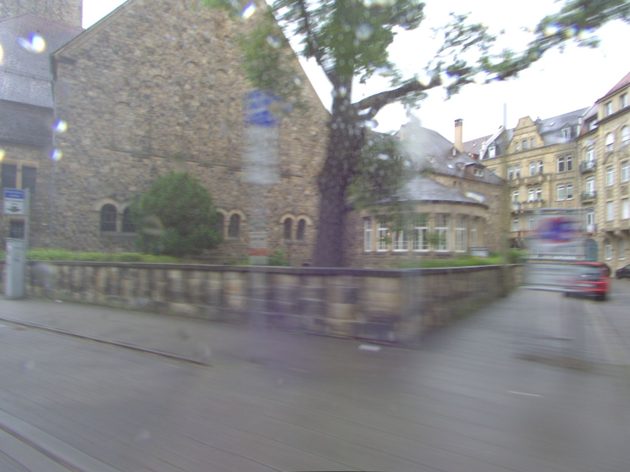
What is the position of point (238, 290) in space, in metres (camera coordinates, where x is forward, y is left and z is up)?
(7.61, 1.47, -1.02)

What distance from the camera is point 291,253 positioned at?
26430 mm

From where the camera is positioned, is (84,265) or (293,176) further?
(293,176)

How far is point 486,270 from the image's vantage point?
11.8m

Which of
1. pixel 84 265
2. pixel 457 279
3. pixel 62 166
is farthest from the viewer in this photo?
pixel 62 166

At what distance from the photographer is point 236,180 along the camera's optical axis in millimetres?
24592

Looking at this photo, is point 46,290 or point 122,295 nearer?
point 122,295

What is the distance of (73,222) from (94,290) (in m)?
11.6

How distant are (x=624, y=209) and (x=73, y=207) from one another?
4775 cm

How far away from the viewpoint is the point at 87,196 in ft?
67.1

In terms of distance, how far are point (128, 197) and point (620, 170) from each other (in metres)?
45.6

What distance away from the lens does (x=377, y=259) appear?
2764cm

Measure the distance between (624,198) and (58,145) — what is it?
4815 centimetres

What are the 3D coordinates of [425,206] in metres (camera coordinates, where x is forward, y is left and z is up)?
(25.89, -7.54, 1.95)

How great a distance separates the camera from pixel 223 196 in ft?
79.3

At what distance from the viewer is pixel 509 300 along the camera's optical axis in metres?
13.2

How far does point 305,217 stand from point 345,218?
15.2m

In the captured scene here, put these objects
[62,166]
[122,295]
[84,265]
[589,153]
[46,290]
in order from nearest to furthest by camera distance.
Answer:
[122,295] → [84,265] → [46,290] → [62,166] → [589,153]

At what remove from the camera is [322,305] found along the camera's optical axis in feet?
21.5

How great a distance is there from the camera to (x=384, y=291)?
5.85m

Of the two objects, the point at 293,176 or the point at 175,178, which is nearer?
the point at 175,178

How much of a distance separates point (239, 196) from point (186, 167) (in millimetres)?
3430

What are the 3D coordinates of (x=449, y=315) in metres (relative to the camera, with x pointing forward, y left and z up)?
(8.27, -2.95, -1.67)
